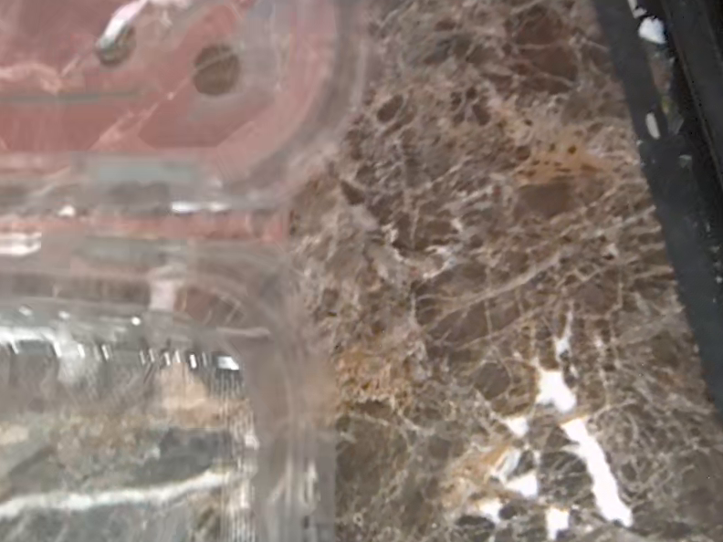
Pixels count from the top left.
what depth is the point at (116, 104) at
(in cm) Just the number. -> 15.8
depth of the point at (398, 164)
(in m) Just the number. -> 0.163
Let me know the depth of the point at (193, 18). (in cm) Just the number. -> 16.3
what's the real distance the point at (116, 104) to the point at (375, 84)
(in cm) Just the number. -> 6.9
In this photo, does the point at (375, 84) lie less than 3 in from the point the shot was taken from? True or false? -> false
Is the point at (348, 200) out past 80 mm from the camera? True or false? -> true
